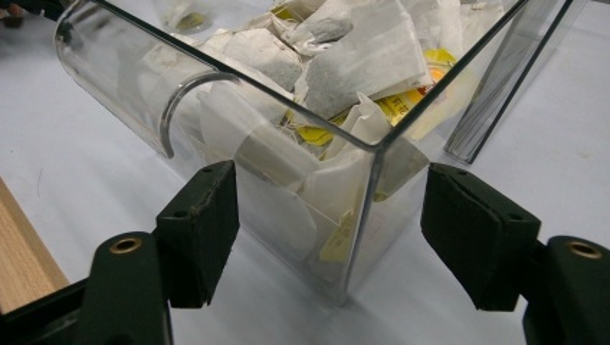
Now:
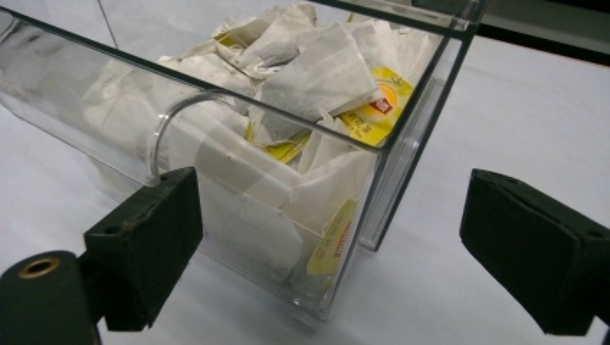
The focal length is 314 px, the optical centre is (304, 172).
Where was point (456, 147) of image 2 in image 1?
[558, 98]
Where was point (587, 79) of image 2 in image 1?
out of view
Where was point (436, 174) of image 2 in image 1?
[533, 117]
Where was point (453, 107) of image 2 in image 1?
[559, 64]
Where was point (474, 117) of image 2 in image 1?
[581, 74]
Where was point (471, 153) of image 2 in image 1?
[573, 104]
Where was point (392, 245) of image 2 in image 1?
[483, 164]
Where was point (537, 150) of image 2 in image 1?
out of view
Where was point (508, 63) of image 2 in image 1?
out of view
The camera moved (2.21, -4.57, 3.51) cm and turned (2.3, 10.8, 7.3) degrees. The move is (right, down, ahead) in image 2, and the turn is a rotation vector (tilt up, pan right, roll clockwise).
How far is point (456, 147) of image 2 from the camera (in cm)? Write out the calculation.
In image 1: (558, 98)
Lens distortion: small
Without the rotation = (558, 98) rotated by (-2.3, -10.8, -7.3) degrees = (462, 95)
Disparity in y = 95 − 147 = -52 px
Pixels from centre = 95 − 172 = -77 px
Depth = (focal length × move down − pixels from centre × move ahead) ÷ disparity = (314 × (-4.57) − (-77) × 3.51) ÷ (-52) = (-1434.98 − (-270.27)) ÷ (-52) = -1164.71 ÷ (-52) = 22.4 cm
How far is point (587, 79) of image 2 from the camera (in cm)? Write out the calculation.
In image 1: out of view, so can't triangulate
Estimated depth ≈ 29.4 cm
